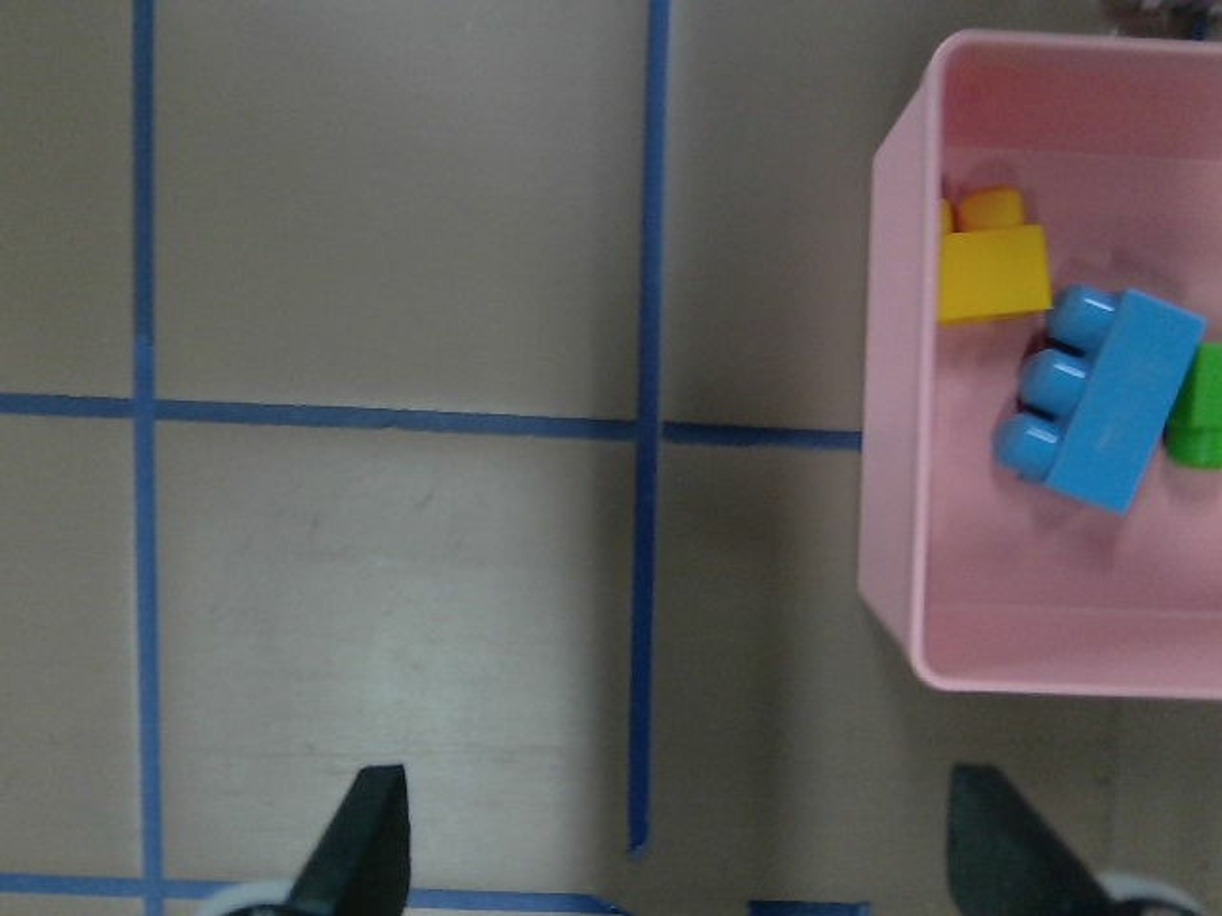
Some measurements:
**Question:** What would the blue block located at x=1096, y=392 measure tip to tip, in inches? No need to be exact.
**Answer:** 4 in

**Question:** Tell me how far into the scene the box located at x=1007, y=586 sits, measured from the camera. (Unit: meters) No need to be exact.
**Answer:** 0.44 m

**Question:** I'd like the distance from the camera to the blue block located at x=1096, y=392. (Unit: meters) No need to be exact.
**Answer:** 0.40 m

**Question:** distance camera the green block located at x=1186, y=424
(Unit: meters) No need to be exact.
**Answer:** 0.41 m

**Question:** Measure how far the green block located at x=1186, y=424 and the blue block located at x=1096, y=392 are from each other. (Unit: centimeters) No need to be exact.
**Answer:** 5 cm

